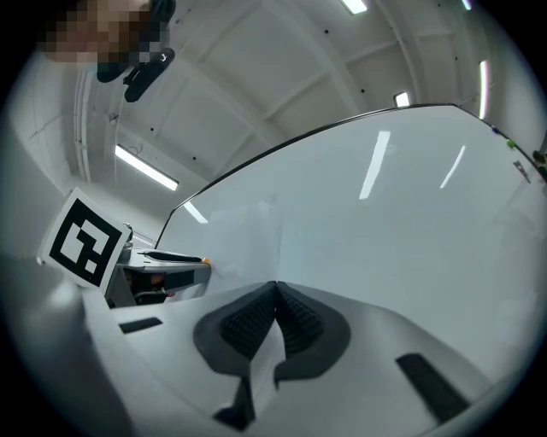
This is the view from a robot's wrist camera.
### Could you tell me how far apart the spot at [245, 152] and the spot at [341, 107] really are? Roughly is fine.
Looks like 2.0 metres.

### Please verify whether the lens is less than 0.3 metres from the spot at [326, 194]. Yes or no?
Yes

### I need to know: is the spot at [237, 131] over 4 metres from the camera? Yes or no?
No

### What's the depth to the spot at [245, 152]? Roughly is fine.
2.5 metres.

